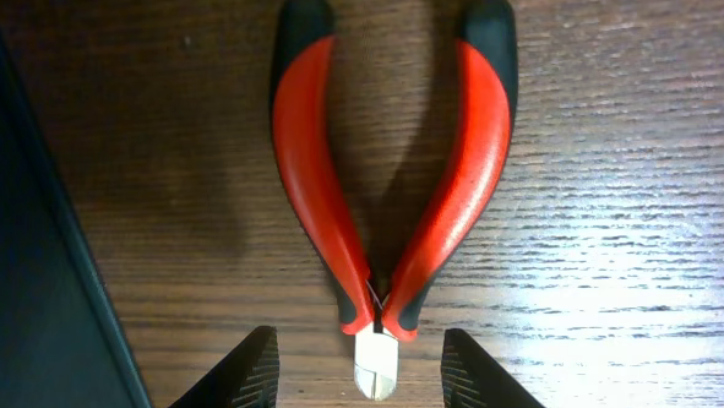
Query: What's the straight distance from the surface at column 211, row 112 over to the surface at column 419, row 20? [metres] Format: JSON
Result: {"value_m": 0.053}
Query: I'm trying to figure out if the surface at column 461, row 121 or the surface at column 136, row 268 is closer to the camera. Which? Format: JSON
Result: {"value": "surface at column 461, row 121"}
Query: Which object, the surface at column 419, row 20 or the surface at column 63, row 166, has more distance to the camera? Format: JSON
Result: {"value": "surface at column 63, row 166"}
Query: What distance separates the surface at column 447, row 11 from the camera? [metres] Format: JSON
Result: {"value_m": 0.083}
